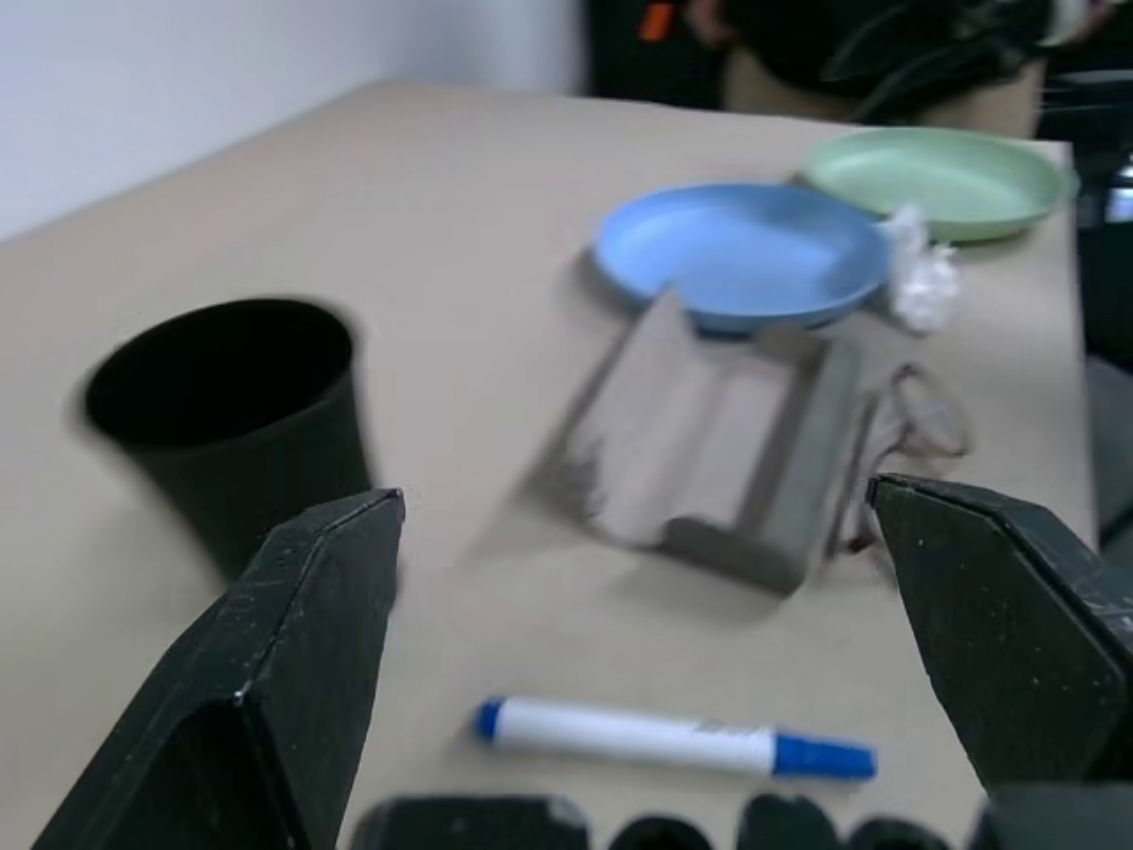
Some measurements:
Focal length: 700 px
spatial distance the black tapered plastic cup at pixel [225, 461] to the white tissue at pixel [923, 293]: 373mm
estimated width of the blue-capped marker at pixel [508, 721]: 13mm
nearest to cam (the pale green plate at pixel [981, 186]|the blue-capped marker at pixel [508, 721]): the blue-capped marker
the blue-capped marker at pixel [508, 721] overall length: 122mm
